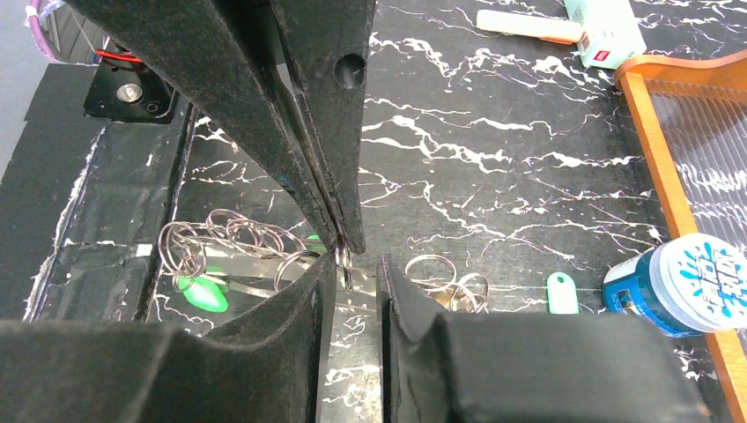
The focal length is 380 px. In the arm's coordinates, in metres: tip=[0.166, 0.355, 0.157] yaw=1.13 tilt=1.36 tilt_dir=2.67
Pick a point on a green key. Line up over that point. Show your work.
Green key: pixel (561, 285)
Going straight down, the gripper lands at: (354, 260)
Error right in the picture ≈ 0.178 m
Error up in the picture ≈ 0.037 m (measured in the arm's xy plane; from this camera angle, the point appears below the landing spot)
Picture right, in the arm's axes = (cos(yaw), sin(yaw)) = (cos(1.13), sin(1.13)) = (0.427, 0.904)
Picture up, in the arm's axes = (-sin(yaw), cos(yaw)) = (-0.904, 0.427)
Move = error right * picture right + error up * picture up = 0.178 * (0.427, 0.904) + 0.037 * (-0.904, 0.427) = (0.043, 0.177) m
Target = tip + move = (0.166, 0.355) + (0.043, 0.177) = (0.209, 0.532) m
Length of the move = sqrt(0.043^2 + 0.177^2) = 0.182 m
Lined up to begin with (within 0.02 m)? 0.182 >= 0.02, so no
